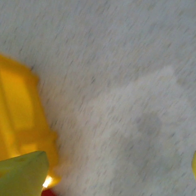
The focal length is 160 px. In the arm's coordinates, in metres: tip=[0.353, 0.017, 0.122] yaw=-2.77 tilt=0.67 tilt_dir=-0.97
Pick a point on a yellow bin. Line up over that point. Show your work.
Yellow bin: pixel (10, 110)
Spot straight below the gripper: (135, 143)
Offset right in the image ≈ -0.122 m
Offset up in the image ≈ 0.038 m
Image right, in the arm's axes = (cos(yaw), sin(yaw)) = (cos(-2.77), sin(-2.77)) = (-0.932, -0.363)
Image up, in the arm's axes = (-sin(yaw), cos(yaw)) = (0.363, -0.932)
Move = offset right · image right + offset up · image up = -0.122 · (-0.932, -0.363) + 0.038 · (0.363, -0.932) = (0.127, 0.009) m
Goal = tip + move = (0.353, 0.017) + (0.127, 0.009) = (0.480, 0.026) m
Distance to move = √(0.127² + 0.009²) = 0.127 m
Lined up already (within 0.02 m)? 0.127 ≥ 0.02, so no
